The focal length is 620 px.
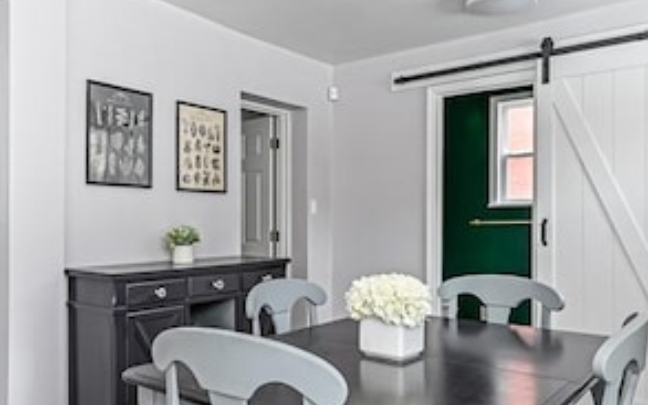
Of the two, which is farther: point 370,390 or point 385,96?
point 385,96

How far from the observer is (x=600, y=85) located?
4.11 metres

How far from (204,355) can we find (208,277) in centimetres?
203

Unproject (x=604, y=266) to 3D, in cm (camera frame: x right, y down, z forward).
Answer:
(162, 41, 404)

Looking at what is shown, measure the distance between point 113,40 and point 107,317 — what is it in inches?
60.9

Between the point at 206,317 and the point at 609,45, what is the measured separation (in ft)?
9.33

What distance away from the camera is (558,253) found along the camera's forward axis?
165 inches

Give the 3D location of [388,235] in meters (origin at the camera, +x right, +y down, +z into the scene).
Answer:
(0.44, 0.27, 4.91)

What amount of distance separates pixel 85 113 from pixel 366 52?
2438 millimetres

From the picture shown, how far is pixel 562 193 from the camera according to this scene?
165 inches

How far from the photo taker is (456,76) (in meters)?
4.63

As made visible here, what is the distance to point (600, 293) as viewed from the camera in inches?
159

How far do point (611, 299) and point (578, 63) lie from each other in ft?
4.72

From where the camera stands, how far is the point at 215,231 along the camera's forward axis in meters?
4.03

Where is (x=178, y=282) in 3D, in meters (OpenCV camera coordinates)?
(-0.75, 0.40, 3.00)

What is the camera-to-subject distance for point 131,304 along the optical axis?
2722 mm

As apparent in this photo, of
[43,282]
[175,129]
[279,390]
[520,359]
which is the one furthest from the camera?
[175,129]

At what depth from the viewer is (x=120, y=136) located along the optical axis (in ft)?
10.8

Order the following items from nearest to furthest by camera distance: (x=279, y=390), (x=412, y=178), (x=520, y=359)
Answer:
(x=279, y=390) → (x=520, y=359) → (x=412, y=178)

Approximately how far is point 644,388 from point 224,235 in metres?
2.66

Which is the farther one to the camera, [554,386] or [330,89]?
[330,89]

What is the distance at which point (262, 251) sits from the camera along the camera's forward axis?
17.0 ft

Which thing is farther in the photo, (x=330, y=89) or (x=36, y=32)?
(x=330, y=89)
